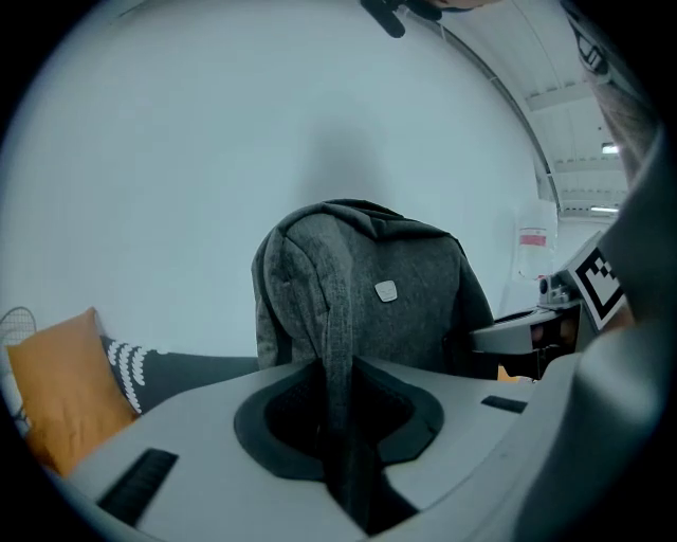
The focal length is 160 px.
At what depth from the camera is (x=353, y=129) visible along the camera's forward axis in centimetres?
36.3

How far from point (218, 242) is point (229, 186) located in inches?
5.23

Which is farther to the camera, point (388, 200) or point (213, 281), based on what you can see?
point (388, 200)

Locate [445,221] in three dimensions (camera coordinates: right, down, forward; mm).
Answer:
(390, -184, 506)

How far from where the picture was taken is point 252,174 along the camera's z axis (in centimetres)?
31.2

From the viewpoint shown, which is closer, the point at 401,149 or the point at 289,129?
the point at 289,129

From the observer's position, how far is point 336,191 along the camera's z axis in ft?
1.248

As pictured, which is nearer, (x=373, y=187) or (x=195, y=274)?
(x=195, y=274)

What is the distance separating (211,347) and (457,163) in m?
1.067

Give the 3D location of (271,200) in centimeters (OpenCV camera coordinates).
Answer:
(-15.8, -16.7, 33.7)

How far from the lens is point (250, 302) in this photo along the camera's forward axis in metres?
0.358

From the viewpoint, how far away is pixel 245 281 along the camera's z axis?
34.8 centimetres

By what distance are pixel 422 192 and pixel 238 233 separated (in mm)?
550

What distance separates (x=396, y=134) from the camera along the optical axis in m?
0.401

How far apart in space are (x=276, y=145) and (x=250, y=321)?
1.449 feet

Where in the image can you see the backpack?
(392, 306)

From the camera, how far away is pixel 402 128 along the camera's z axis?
404mm

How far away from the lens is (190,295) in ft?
1.007
